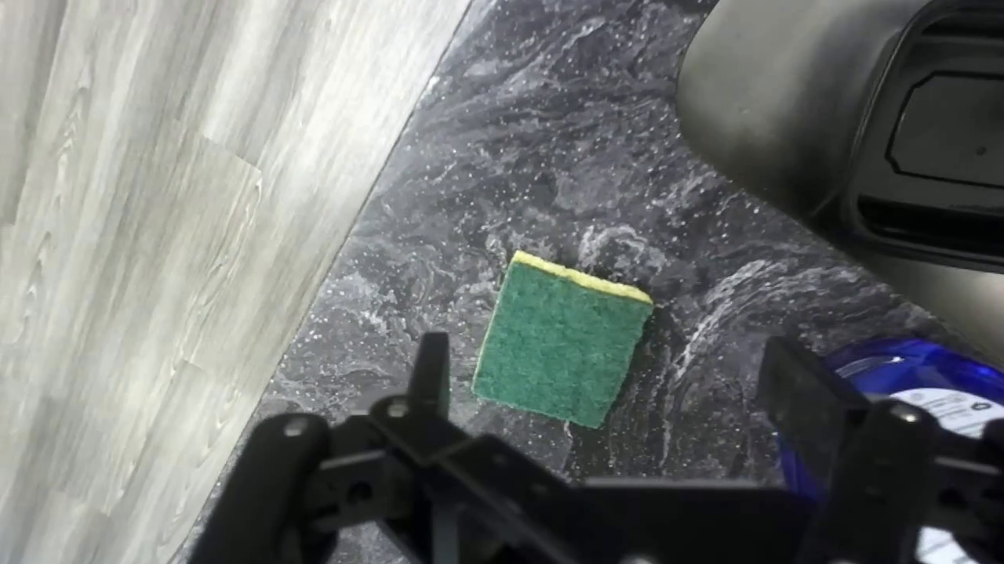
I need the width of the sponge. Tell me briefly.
Best guess: 0.072 metres.
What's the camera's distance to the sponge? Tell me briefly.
0.284 metres from the camera.
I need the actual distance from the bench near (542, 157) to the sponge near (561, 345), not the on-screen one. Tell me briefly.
approx 0.091 metres
